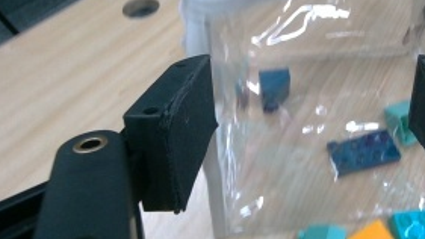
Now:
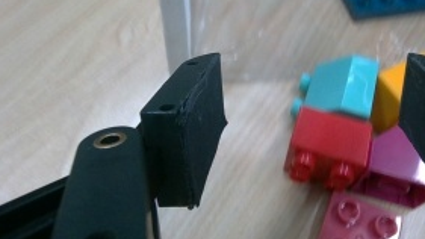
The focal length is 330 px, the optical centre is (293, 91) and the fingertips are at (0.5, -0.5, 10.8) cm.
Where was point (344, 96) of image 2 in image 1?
out of view
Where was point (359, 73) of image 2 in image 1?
out of view
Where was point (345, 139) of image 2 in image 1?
out of view
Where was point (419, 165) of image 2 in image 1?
out of view
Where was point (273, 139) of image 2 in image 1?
out of view
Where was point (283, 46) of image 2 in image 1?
[288, 201]
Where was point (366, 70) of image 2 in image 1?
[337, 238]
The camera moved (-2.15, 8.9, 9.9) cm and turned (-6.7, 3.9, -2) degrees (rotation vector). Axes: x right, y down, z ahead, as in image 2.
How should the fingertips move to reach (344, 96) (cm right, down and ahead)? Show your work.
Same point in image 1: out of view, so can't triangulate
Depth ≈ 14.4 cm
Right of the camera = (x − centre x) × depth / focal length = (344 − 293) × 14.4 / 330 = 2.2 cm
Down from the camera = (y − centre y) × depth / focal length = (96 − 91) × 14.4 / 330 = 0.2 cm
From the fingertips = (right, down, depth) − fingertips = (2.2, 0.2, 14.4) − (0.5, -0.5, 10.8) = (1.7, 0.7, 3.6) cm
Between the fingers? no
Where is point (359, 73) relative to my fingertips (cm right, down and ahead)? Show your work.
Same point in image 1: out of view, so can't triangulate
Depth ≈ 15.1 cm
Right of the camera = (x − centre x) × depth / focal length = (359 − 293) × 15.1 / 330 = 3.0 cm
Down from the camera = (y − centre y) × depth / focal length = (73 − 91) × 15.1 / 330 = -0.8 cm
From the fingertips = (right, down, depth) − fingertips = (3.0, -0.8, 15.1) − (0.5, -0.5, 10.8) = (2.5, -0.3, 4.3) cm
Between the fingers? no
